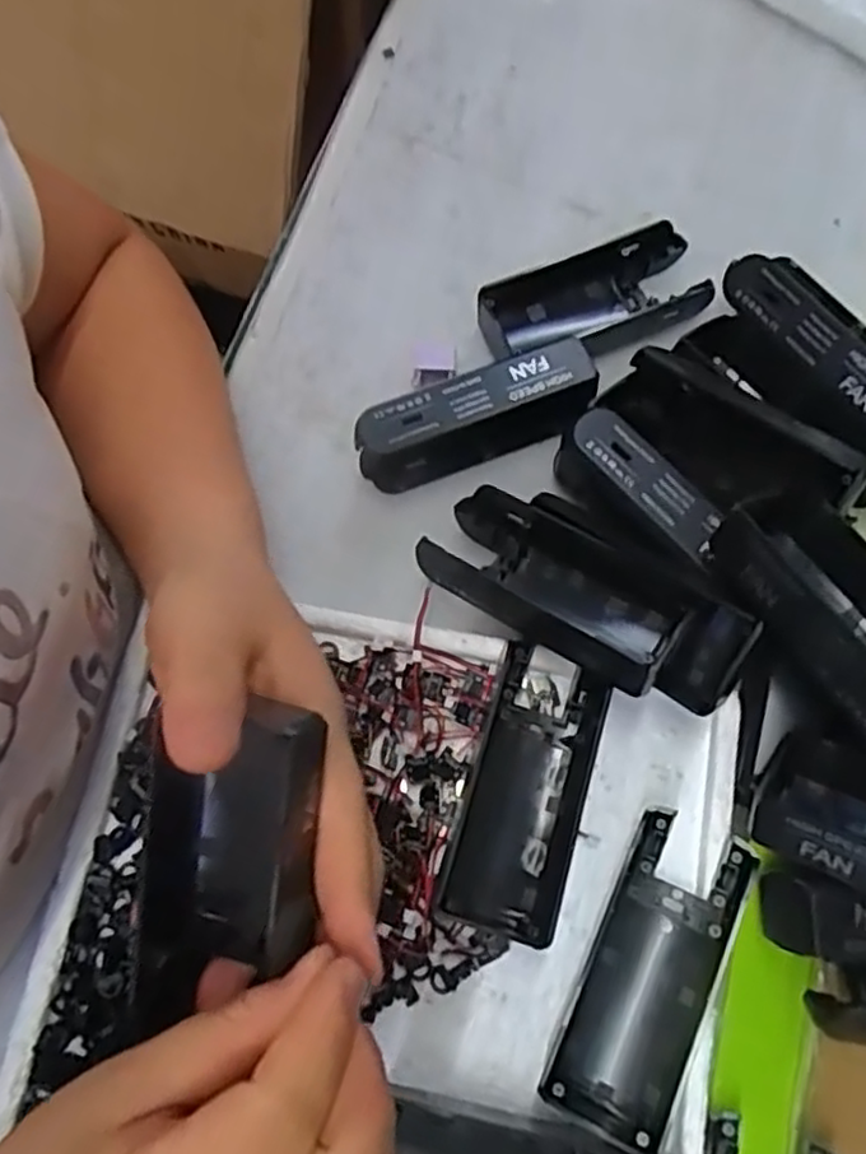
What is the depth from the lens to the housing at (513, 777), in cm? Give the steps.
Edges: (533, 645), (464, 921)
Physical span across the line of sight: about 11.2 cm
Apparent span = sqrt((533 - 464)^2 + (921 - 645)^2) = 284 px
Focal length: about 820 px
Depth = focal length * physical span / apparent span = 820 * 11.2 / 284 = 32.3 cm
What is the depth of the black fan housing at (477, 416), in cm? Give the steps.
Edges: (359, 461), (598, 375)
Physical span across the line of sight: about 11.4 cm
Apparent span = sqrt((598 - 359)^2 + (461 - 375)^2) = 254 px
Depth = focal length * physical span / apparent span = 820 * 11.4 / 254 = 36.8 cm
